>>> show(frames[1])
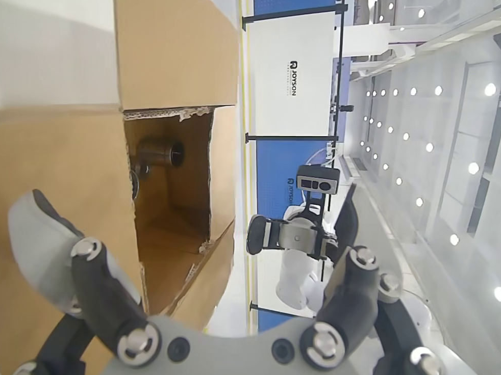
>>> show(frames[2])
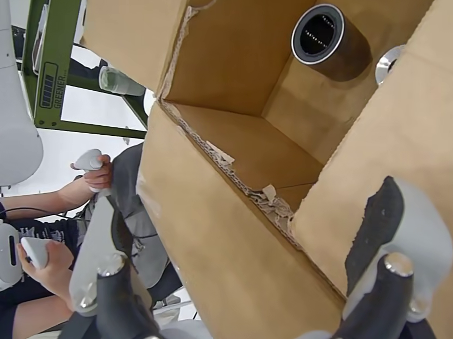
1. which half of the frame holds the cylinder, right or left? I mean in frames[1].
Left.
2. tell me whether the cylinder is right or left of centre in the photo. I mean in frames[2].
Right.
